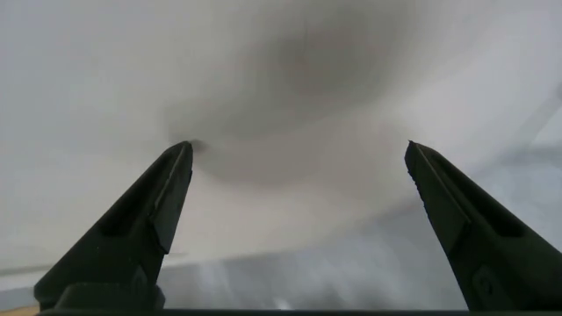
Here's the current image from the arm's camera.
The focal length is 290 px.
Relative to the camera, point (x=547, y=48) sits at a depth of 231 mm.
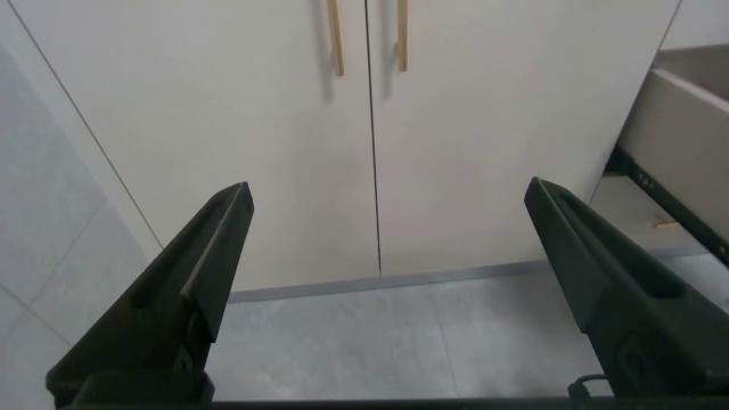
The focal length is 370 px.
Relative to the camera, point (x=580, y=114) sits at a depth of 560 mm.
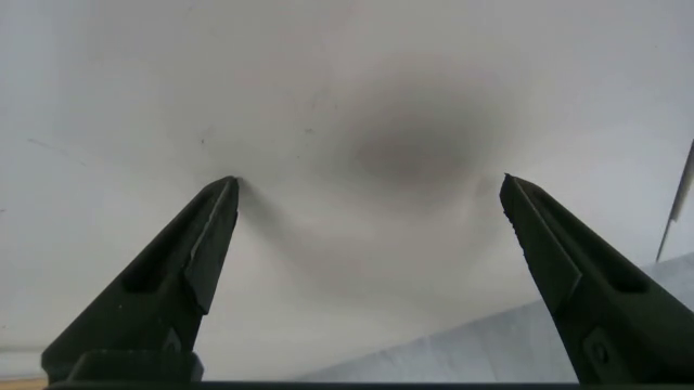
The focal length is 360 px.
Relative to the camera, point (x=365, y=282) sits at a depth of 231 mm.
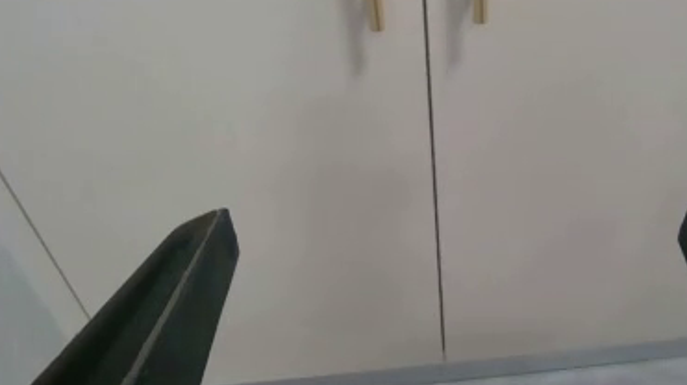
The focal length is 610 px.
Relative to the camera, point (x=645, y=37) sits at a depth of 496 mm.
